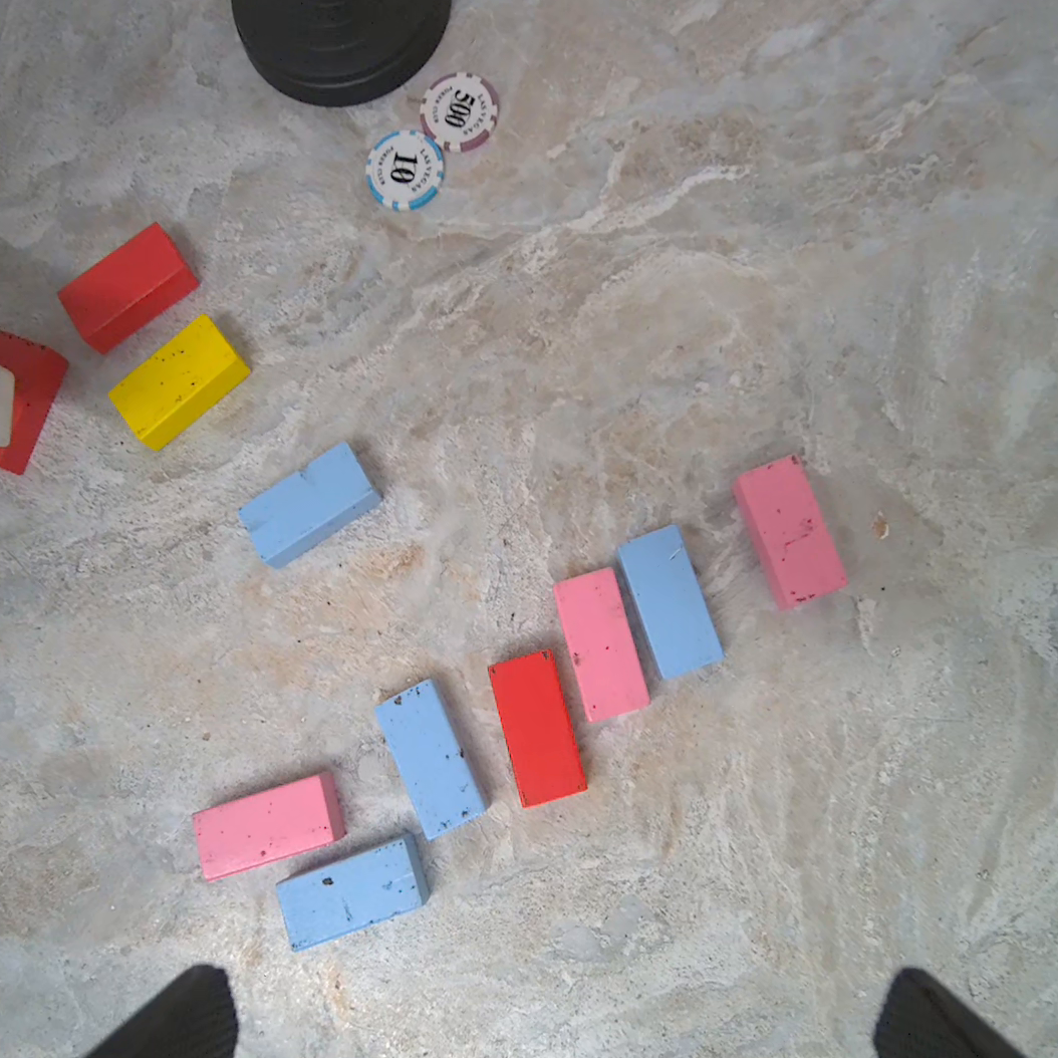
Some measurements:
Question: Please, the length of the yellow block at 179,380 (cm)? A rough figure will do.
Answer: Roughly 6 cm

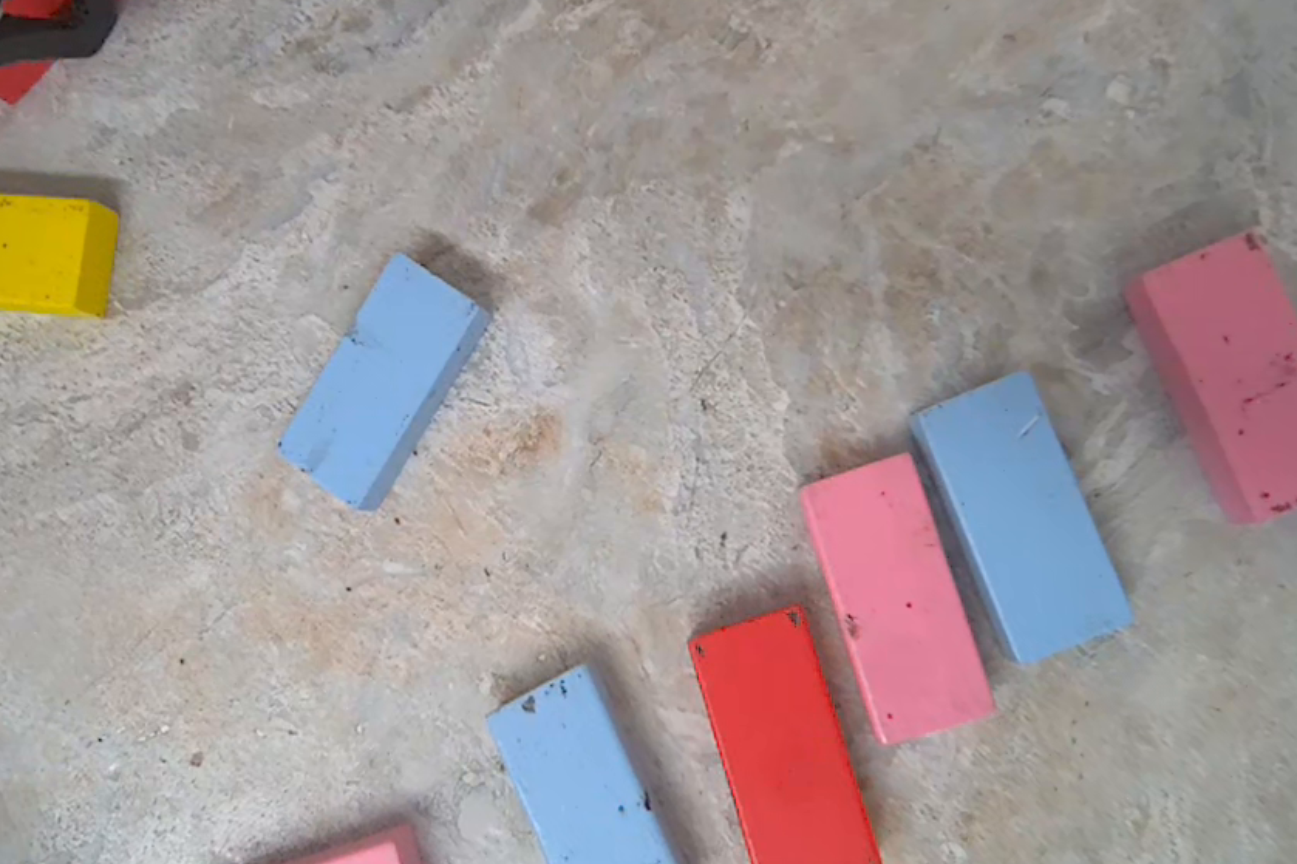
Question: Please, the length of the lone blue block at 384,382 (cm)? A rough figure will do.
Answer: Roughly 6 cm

